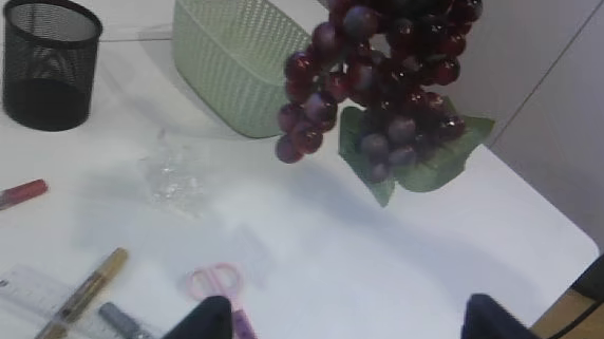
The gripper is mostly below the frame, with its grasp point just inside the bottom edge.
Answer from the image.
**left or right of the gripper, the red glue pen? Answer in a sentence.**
The red glue pen is positioned to the gripper's left.

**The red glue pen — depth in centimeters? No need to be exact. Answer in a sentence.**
The depth of the red glue pen is 45 cm.

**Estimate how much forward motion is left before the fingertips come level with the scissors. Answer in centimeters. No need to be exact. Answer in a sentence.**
The along-axis distance from the fingertips to the scissors works out to 32 cm.

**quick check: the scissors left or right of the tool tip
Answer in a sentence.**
To reach the scissors, the hand has to go left.

